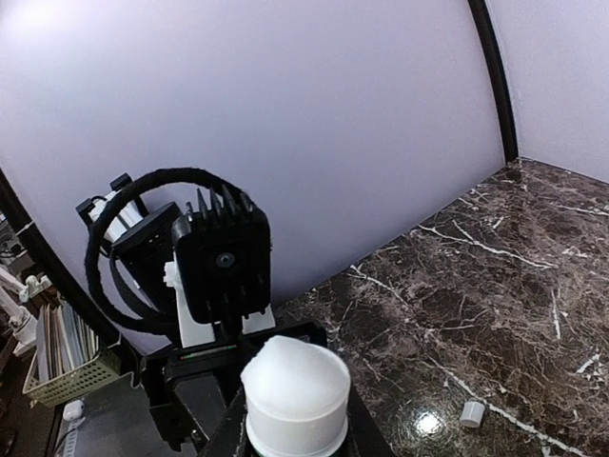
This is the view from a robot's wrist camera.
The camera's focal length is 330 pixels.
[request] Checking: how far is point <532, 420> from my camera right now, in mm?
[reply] 242 mm
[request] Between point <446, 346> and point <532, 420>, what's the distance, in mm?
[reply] 155 mm
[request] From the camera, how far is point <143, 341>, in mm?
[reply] 588 mm
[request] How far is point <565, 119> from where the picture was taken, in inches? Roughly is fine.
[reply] 20 in
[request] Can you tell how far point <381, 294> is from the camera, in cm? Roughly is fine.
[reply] 51 cm
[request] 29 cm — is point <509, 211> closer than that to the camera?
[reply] No
